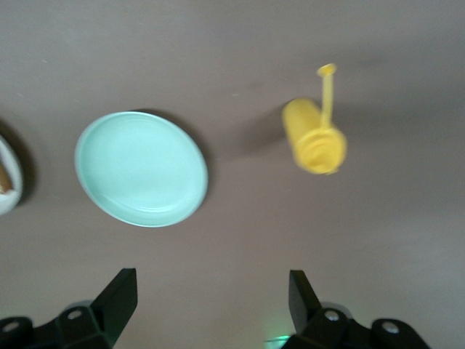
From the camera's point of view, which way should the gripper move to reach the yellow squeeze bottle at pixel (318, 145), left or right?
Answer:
Right
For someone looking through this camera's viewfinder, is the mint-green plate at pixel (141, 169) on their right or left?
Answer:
Left
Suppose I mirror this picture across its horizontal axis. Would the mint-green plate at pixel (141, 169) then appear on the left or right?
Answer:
Left
